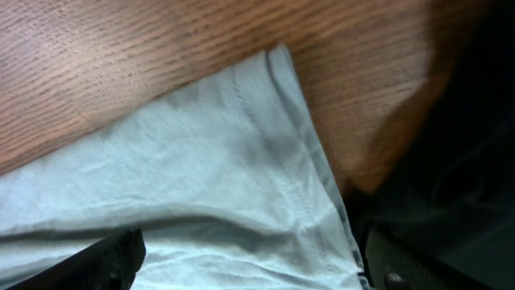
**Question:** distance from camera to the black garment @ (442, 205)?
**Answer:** 11.5 centimeters

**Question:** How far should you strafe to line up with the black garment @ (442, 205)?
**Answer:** right: 8.3 centimeters

